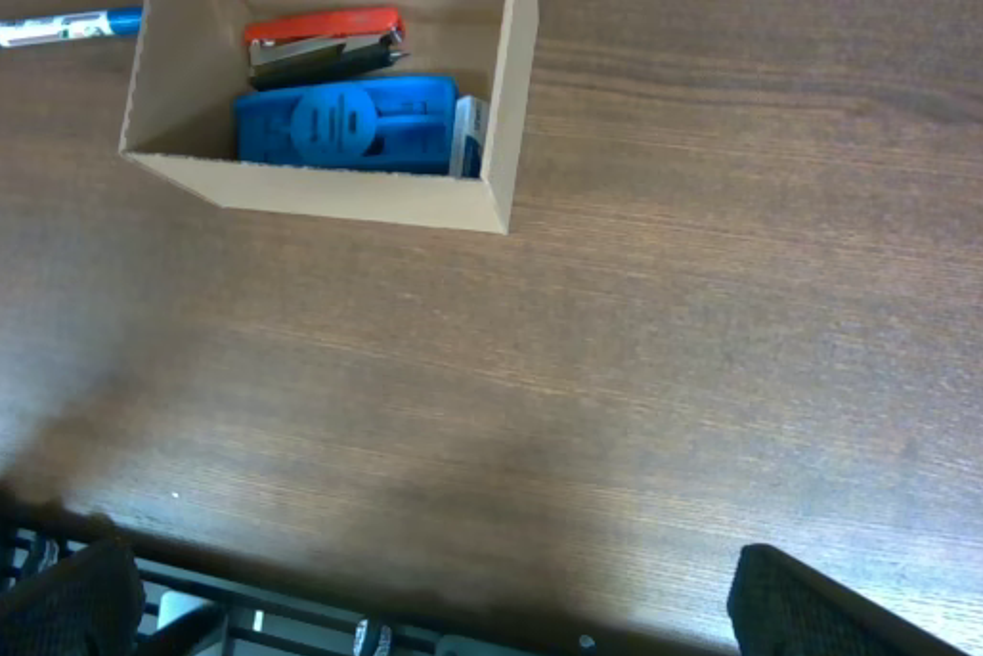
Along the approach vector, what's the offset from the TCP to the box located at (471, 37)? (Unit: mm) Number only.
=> 358
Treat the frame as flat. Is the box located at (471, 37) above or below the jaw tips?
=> above
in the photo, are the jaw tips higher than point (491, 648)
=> yes
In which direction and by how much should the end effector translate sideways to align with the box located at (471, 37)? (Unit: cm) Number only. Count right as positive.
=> +1.8
